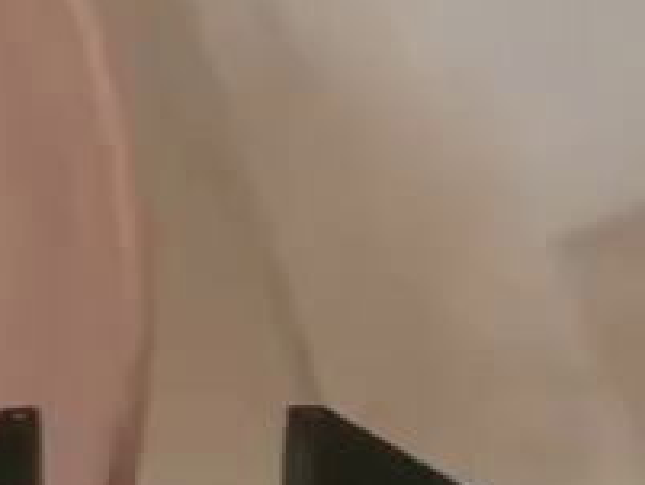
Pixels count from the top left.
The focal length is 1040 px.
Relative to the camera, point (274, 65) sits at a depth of 20.2 centimetres.
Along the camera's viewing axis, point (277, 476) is 20.0 centimetres out.
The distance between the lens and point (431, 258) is 19.4 centimetres.
